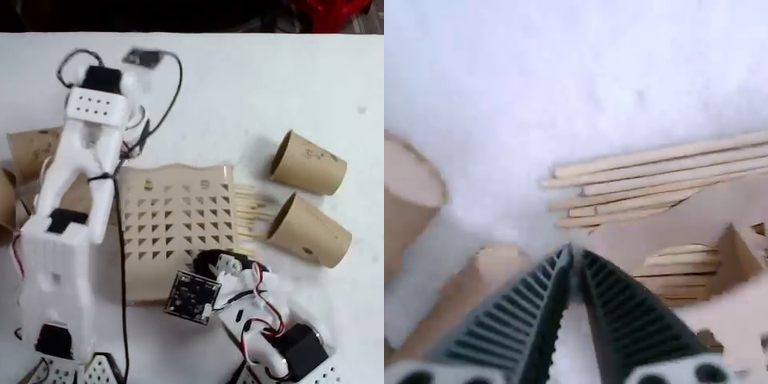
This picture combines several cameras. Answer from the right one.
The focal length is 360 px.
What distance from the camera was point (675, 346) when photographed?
0.268 ft

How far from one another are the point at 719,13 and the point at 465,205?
15.3 cm

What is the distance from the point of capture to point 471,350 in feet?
0.272

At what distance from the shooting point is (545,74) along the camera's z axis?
0.555 ft

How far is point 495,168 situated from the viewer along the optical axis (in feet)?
0.616

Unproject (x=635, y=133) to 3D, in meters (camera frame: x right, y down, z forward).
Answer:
(0.029, -0.029, 0.177)

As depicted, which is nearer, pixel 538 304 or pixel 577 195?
pixel 538 304

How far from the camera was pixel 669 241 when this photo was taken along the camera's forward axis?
19.2 centimetres

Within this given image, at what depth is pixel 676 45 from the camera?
0.161 metres

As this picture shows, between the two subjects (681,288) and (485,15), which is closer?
(485,15)

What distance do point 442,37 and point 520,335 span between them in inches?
5.43

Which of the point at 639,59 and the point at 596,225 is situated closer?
the point at 639,59

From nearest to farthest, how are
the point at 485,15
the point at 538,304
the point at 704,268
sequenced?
the point at 538,304
the point at 485,15
the point at 704,268

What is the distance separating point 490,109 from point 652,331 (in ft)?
0.427

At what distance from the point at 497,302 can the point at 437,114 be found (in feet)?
0.376

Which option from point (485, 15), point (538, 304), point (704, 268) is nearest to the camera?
point (538, 304)

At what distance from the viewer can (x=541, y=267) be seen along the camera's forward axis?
0.116 metres

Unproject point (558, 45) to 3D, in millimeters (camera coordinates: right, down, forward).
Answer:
(-8, -66, 164)

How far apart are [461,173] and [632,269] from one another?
105 mm

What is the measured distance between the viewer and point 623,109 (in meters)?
0.173

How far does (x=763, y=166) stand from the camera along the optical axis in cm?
17.7

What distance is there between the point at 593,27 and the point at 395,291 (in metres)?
0.182

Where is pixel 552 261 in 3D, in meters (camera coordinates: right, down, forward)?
(-0.008, 0.023, 0.122)
